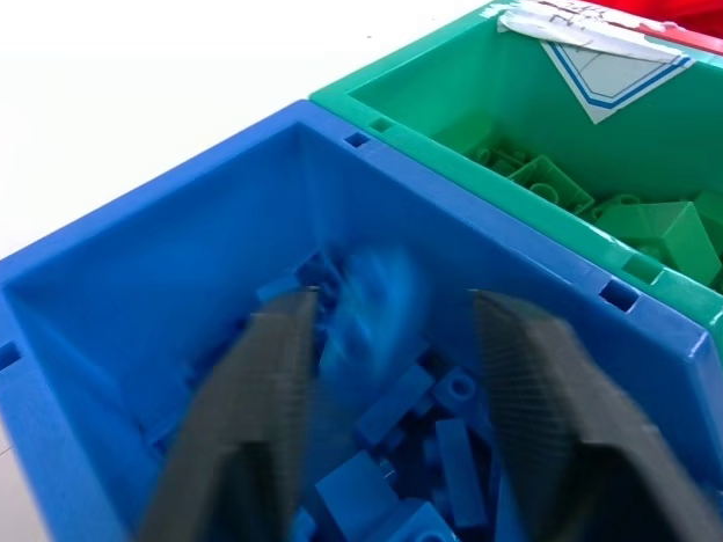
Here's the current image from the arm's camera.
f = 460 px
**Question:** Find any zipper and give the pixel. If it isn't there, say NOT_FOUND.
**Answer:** NOT_FOUND

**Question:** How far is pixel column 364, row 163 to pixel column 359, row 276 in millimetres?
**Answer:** 45

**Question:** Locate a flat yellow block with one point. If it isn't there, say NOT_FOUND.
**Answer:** NOT_FOUND

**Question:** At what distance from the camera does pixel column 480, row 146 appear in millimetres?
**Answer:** 253

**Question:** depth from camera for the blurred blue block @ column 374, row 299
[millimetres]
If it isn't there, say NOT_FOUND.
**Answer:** 164

